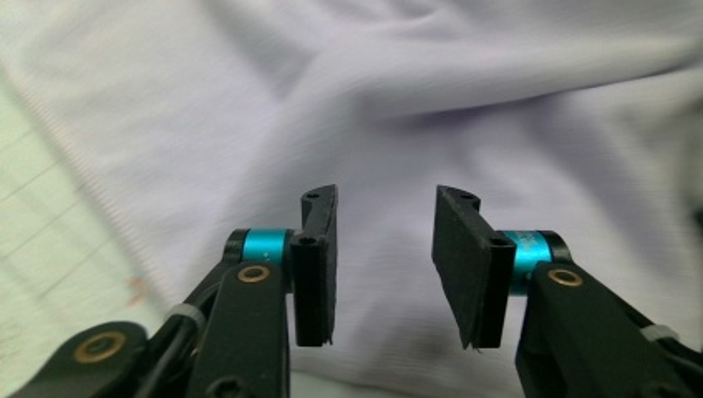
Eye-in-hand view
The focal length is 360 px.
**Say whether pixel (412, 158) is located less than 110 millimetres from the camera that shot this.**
No

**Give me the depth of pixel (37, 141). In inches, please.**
6.1 inches

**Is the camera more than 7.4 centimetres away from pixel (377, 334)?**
Yes

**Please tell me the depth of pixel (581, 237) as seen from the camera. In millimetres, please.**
138 millimetres

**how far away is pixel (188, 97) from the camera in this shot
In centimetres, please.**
17.3 centimetres

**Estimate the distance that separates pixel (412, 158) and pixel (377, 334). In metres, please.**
0.073 metres

